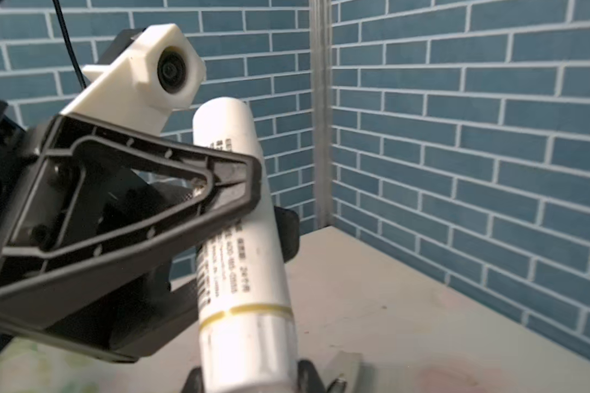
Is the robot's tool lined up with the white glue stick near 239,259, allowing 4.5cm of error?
yes
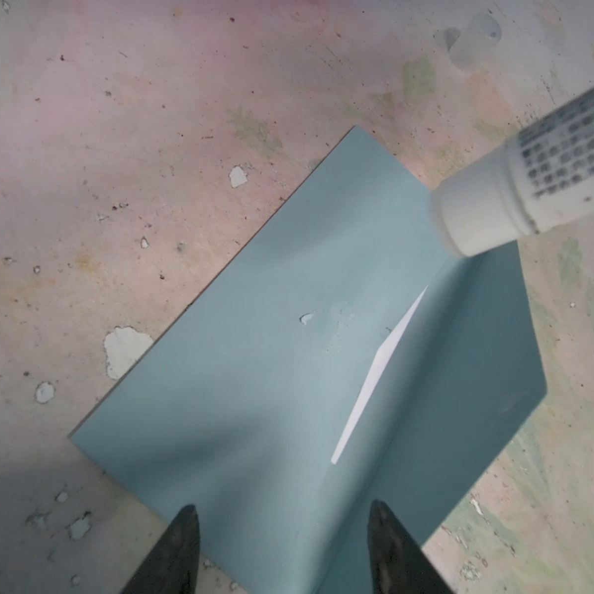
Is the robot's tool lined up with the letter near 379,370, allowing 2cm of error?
no
